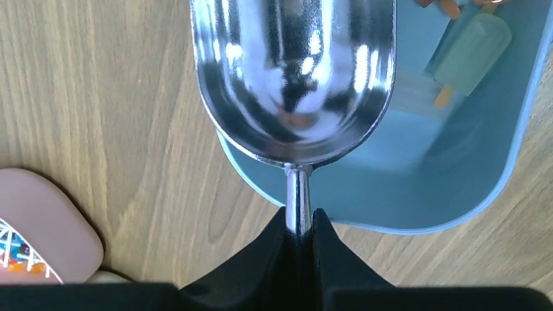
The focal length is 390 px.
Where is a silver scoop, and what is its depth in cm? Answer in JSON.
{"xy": [283, 71], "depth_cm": 11.8}
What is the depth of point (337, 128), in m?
0.120
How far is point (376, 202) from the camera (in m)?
0.159
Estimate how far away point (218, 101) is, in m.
0.127
